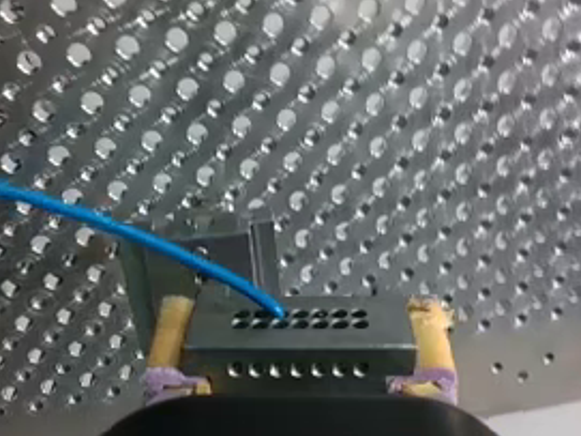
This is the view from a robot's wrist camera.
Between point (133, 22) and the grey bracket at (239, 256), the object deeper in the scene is point (133, 22).
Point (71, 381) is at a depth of 13 inches.
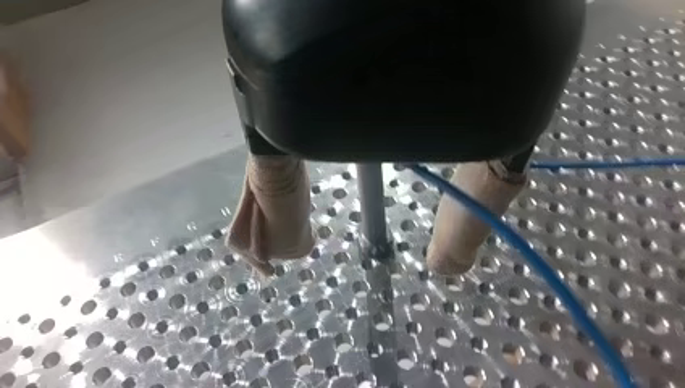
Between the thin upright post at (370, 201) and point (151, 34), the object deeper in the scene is point (151, 34).
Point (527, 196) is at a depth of 10 inches.
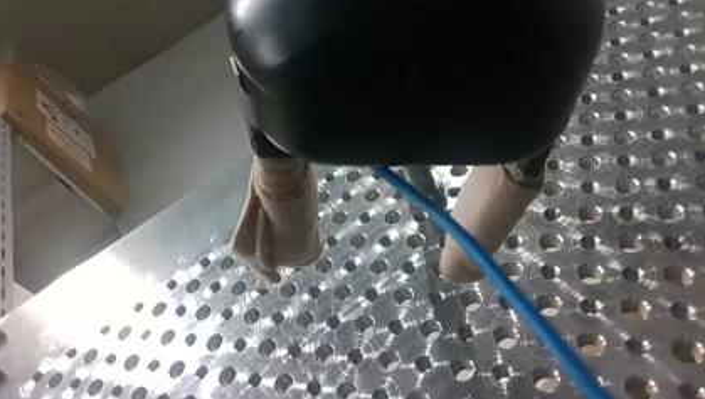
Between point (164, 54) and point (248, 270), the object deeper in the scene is point (164, 54).
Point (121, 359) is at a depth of 10 inches.
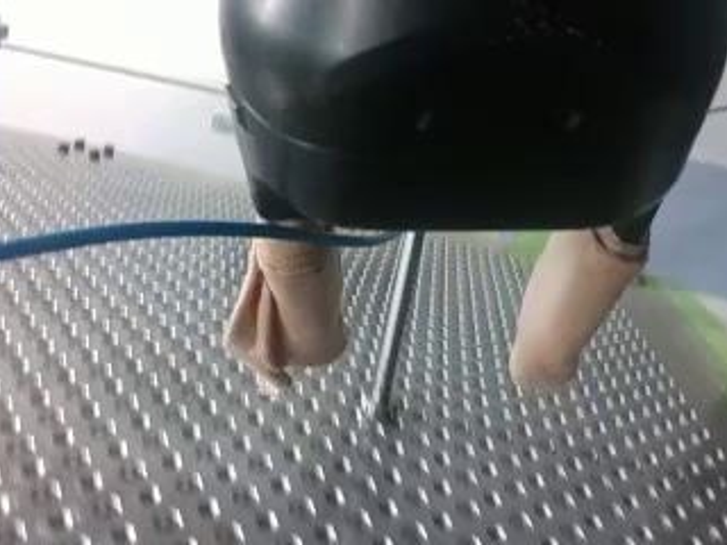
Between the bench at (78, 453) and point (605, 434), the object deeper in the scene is point (605, 434).
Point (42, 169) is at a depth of 24 inches.
